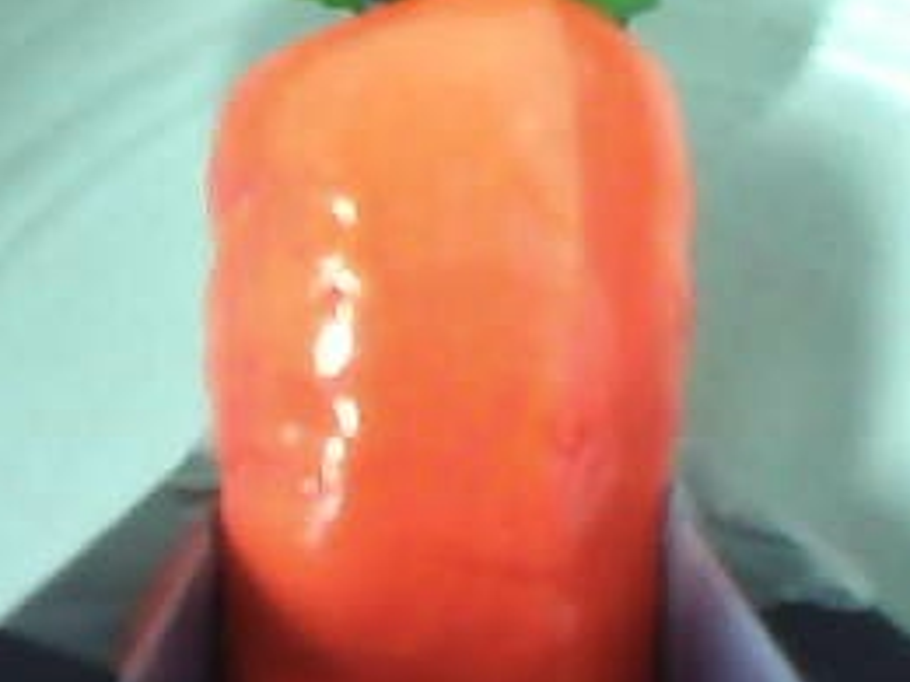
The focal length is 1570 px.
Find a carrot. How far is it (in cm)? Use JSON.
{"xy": [453, 176], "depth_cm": 11.3}
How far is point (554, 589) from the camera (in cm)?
10.8
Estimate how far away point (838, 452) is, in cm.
15.3
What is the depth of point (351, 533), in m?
0.11
